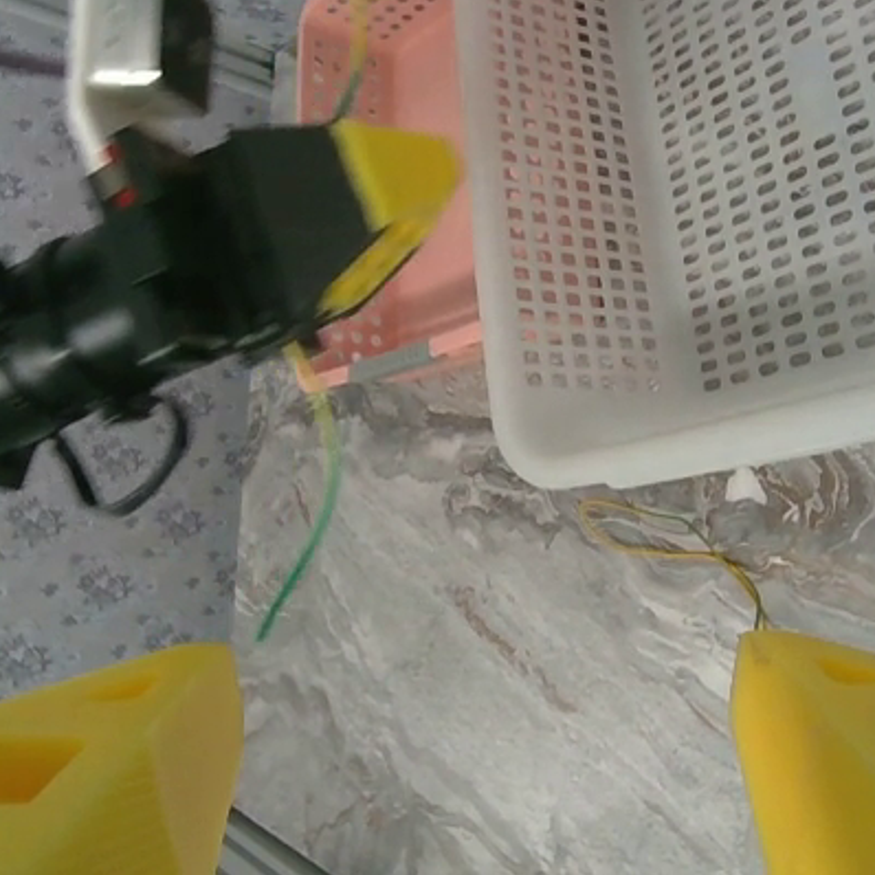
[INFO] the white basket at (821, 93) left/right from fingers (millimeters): right by 160
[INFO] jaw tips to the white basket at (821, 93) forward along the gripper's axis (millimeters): 338
